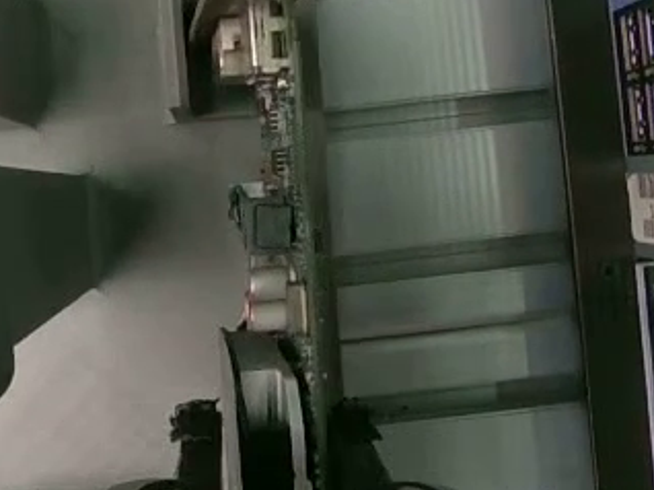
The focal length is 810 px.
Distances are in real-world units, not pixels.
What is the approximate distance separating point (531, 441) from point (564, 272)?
47 mm

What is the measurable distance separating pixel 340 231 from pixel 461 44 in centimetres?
6.0

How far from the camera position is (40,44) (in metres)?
0.208

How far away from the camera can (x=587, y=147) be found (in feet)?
0.705

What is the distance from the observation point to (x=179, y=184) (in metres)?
0.218

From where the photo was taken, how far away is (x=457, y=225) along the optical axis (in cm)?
22.7

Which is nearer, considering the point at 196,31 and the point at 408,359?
the point at 196,31

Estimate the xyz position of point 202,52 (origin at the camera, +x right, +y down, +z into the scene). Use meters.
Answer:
(-0.029, -0.045, 0.184)

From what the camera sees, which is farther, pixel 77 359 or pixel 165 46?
pixel 77 359

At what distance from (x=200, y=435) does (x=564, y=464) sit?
134 mm

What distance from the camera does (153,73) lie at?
215 millimetres

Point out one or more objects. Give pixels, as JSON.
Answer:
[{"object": "gpu", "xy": [282, 178]}]

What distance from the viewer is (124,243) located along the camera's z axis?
21.8cm

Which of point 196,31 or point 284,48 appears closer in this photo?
point 284,48

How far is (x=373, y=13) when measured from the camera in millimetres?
220

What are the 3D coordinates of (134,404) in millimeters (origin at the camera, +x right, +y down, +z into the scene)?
(-53, 44, 222)

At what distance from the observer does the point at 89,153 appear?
215 millimetres

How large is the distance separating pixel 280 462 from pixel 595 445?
0.116 meters
